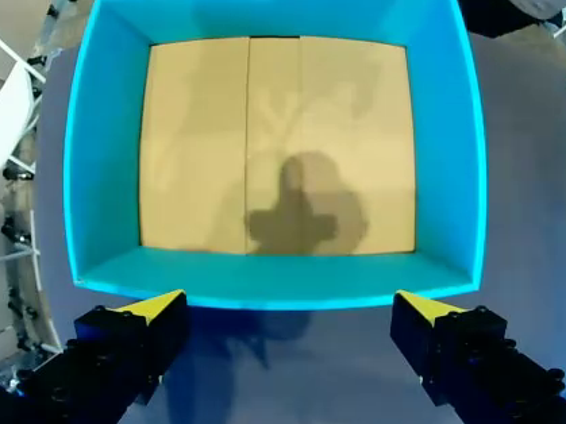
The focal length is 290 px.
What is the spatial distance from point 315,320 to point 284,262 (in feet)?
0.336

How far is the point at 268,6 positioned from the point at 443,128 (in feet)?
0.758

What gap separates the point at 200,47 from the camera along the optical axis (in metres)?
0.323

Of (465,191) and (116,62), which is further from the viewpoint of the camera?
(116,62)

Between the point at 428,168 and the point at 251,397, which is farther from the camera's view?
the point at 251,397

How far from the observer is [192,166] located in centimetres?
33.8

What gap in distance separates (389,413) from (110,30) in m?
0.670

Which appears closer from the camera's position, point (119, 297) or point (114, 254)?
point (114, 254)

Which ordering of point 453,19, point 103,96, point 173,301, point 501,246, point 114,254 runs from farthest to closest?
point 501,246 → point 114,254 → point 103,96 → point 453,19 → point 173,301

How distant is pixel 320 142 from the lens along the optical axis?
1.091 ft

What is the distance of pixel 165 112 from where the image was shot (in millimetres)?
332

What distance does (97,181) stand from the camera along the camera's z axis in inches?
9.95

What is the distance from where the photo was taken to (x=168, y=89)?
1.079ft

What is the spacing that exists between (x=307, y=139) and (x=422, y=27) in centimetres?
20.1

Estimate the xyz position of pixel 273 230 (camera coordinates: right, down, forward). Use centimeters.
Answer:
(-1.1, 2.2, 34.2)

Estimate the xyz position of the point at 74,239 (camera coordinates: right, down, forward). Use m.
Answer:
(-0.193, 0.030, 0.214)

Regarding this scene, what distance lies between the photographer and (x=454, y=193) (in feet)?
0.797

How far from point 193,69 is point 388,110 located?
0.257m

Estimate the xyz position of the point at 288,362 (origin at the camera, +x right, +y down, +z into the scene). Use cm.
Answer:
(0.6, 21.2, 36.3)

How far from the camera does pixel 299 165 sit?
1.101ft

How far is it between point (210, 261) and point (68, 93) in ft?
1.180

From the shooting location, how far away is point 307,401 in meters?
0.369

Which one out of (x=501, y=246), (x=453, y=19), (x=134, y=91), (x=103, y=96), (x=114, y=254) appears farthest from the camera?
(x=501, y=246)
